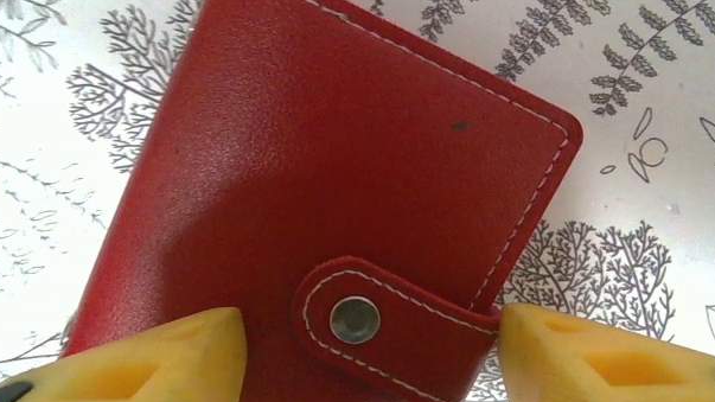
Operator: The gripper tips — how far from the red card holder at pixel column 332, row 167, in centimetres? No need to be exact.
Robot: roughly 3 centimeters
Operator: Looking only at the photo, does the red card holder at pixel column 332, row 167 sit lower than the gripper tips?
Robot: No.
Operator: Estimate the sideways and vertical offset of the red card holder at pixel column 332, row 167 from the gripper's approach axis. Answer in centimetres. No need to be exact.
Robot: Left by 1 centimeter / up by 3 centimeters.
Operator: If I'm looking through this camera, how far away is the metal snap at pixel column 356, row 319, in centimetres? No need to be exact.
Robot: About 9 centimeters.
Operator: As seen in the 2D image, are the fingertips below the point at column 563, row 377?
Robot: No.
